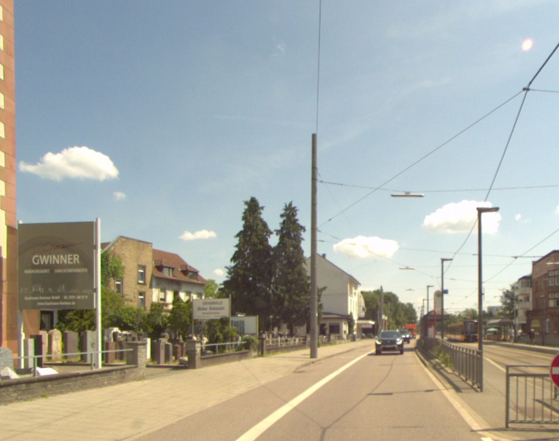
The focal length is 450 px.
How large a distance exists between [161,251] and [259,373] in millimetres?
51794

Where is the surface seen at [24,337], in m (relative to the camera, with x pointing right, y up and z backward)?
(-6.67, -3.21, -12.84)

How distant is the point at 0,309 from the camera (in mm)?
12736

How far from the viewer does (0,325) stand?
12.6m

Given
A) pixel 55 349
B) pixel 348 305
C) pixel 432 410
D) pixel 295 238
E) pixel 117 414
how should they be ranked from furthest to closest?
1. pixel 348 305
2. pixel 295 238
3. pixel 55 349
4. pixel 117 414
5. pixel 432 410

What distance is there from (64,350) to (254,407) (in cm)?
1293

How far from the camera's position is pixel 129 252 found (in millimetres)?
55260

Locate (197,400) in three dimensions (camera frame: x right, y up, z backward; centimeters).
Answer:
(-195, -428, -1061)

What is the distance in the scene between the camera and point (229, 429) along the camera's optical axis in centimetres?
734

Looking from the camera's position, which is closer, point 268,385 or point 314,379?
point 268,385

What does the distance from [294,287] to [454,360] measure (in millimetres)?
34031

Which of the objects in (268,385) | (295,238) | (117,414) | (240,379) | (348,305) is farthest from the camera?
(348,305)

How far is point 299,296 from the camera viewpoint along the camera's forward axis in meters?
47.7

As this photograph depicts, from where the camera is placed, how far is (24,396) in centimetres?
895

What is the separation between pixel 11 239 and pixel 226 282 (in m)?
39.6

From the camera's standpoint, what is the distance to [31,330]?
1297 cm

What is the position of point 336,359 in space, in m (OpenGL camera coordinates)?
(3.28, -7.78, -24.61)

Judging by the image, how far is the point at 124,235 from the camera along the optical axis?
54.9 meters

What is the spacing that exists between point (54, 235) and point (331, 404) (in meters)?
8.22

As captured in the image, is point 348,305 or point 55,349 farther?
point 348,305

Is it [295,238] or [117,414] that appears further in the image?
[295,238]

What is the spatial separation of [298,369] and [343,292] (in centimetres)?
5239

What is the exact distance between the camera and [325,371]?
688 inches
